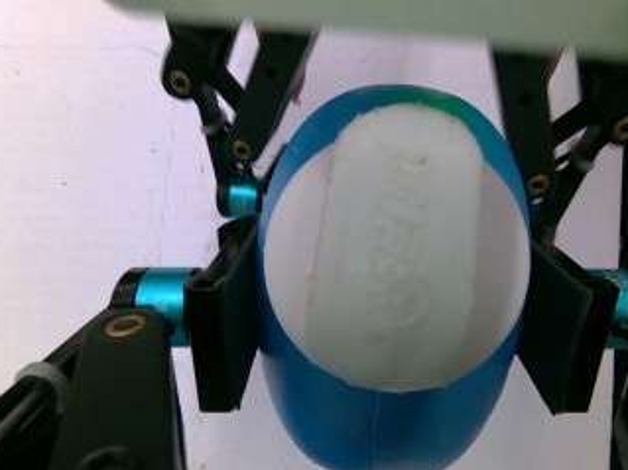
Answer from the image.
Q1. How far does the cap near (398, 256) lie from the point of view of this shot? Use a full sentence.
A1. The range from the camera to the cap near (398, 256) is 6.7 centimetres.

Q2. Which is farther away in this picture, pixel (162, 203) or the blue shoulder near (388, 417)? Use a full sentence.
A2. Seen from the camera, of pixel (162, 203) and the blue shoulder near (388, 417) the further one is pixel (162, 203).

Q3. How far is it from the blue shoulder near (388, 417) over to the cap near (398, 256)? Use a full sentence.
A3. The real-world distance between the blue shoulder near (388, 417) and the cap near (398, 256) is approximately 3.4 centimetres.

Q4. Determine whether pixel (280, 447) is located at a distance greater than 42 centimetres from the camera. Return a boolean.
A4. False

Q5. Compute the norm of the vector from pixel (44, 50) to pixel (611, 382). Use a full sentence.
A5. The distance separating pixel (44, 50) and pixel (611, 382) is roughly 45.0 centimetres.

